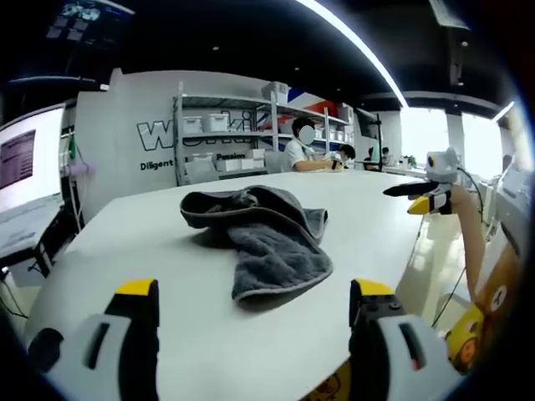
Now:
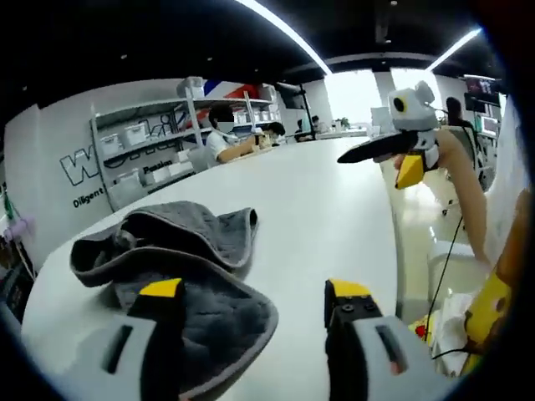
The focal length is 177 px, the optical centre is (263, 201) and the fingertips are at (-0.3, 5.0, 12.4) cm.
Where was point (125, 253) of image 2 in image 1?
[249, 208]
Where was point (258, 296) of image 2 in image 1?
[324, 255]
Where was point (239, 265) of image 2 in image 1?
[316, 237]
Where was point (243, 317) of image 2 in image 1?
[315, 261]
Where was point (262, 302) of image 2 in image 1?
[326, 258]
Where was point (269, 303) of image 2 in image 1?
[330, 260]
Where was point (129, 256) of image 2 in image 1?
[253, 210]
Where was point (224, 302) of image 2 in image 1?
[304, 252]
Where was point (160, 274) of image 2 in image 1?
[269, 227]
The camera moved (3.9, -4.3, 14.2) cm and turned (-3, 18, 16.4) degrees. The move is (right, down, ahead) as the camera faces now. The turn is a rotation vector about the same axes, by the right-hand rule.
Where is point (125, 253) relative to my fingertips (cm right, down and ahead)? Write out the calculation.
Match in image 1: (249, 208)
Lens distortion: too large to triangulate
Depth ~ 16.2 cm
Right of the camera ~ -17.0 cm
Down from the camera ~ 6.4 cm
From the fingertips = (right, down, depth) - fingertips = (-17.0, 6.4, 16.2) - (-0.3, 5.0, 12.4) = (-16.7, 1.4, 3.8) cm
Between the fingers? no
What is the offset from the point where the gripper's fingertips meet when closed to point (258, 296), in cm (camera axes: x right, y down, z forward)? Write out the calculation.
Match in image 1: (324, 255)
Lens distortion: too large to triangulate
Depth ~ 16.6 cm
Right of the camera ~ -0.5 cm
Down from the camera ~ 9.9 cm
From the fingertips = (right, down, depth) - fingertips = (-0.5, 9.9, 16.6) - (-0.3, 5.0, 12.4) = (-0.2, 4.9, 4.2) cm
Between the fingers? no
